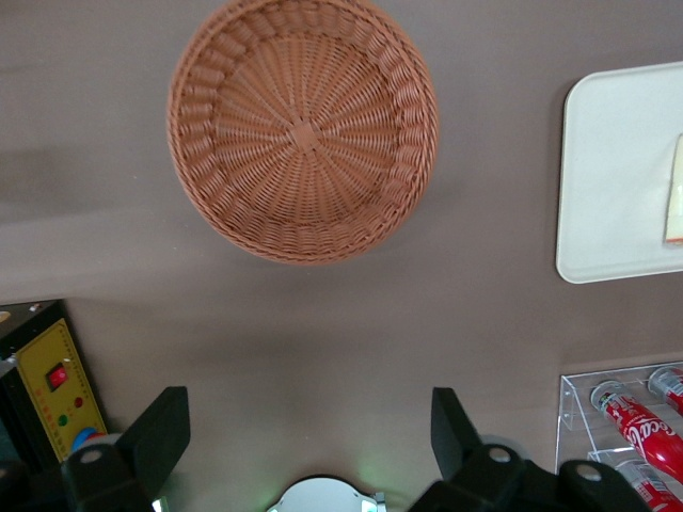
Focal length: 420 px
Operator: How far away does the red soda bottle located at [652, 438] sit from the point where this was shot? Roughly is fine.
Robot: About 52 cm
